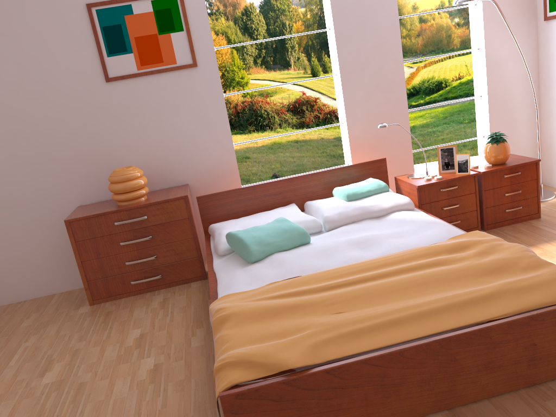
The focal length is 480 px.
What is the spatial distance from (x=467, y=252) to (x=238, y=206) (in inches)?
67.3

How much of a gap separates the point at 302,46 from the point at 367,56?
2088 mm

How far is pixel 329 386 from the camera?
1.65 metres

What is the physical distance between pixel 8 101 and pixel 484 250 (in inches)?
123

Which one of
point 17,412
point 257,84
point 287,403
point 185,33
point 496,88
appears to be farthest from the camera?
point 257,84

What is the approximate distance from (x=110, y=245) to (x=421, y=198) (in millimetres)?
2102

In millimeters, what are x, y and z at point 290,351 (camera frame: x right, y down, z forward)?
(43, 508, 1710)

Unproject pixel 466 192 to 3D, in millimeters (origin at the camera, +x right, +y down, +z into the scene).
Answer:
(1278, -109, 3270)

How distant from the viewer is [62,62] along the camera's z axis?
3289 mm

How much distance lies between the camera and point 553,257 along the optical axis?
2.79 m

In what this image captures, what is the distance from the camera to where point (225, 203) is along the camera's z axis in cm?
345

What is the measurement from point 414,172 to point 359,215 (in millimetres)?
773

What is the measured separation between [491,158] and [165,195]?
2.27 m

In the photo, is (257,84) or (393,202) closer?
(393,202)

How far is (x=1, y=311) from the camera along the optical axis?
347 centimetres

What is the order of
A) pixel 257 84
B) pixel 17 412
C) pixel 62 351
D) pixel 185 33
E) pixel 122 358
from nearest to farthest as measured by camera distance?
pixel 17 412 < pixel 122 358 < pixel 62 351 < pixel 185 33 < pixel 257 84

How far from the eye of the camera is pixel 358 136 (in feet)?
12.4

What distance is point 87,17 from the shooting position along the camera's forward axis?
3253mm

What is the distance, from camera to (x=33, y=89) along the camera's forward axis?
10.8ft

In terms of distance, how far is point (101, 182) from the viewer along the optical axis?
11.5ft

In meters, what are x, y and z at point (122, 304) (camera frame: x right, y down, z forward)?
(-1.04, 0.64, 3.21)

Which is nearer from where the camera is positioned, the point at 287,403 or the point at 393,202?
the point at 287,403

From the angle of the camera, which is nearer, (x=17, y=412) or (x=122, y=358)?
(x=17, y=412)
